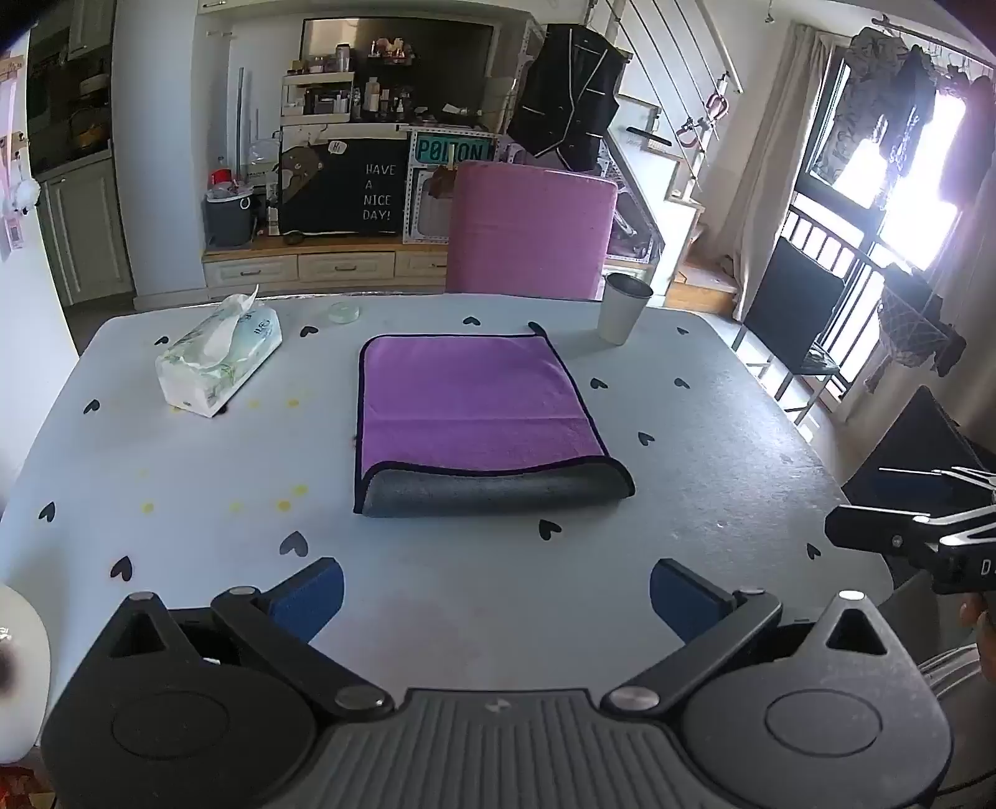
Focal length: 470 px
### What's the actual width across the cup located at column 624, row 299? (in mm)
~65 millimetres

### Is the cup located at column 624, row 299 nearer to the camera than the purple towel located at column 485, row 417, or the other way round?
the purple towel

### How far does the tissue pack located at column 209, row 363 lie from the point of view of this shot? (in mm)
~469 millimetres

